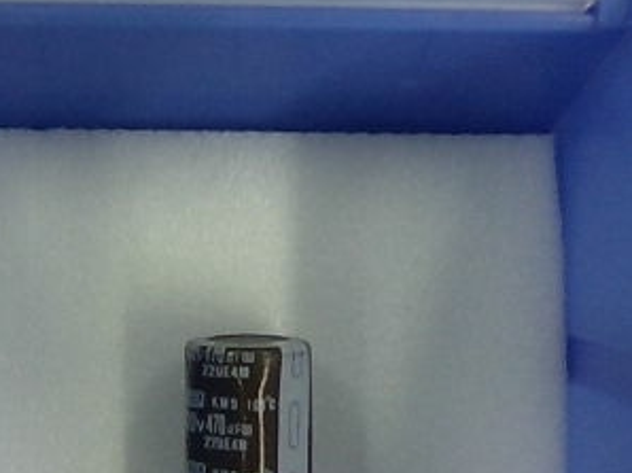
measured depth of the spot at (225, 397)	22.6cm
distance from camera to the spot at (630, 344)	23.0cm
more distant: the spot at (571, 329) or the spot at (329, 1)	The spot at (571, 329)
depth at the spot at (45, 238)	25.0cm
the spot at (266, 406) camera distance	22.7cm
